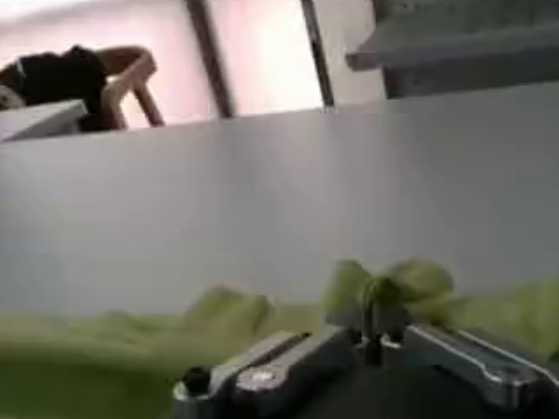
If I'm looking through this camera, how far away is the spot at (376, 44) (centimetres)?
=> Depth: 118.0 cm.
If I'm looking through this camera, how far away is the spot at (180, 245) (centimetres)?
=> Depth: 42.3 cm.
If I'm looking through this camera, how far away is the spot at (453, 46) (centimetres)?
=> Depth: 104.9 cm.
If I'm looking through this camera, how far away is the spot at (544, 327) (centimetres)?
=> Depth: 23.9 cm.
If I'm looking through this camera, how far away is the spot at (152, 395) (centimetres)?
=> Depth: 27.0 cm.
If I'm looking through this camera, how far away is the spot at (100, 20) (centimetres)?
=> Depth: 216.5 cm.
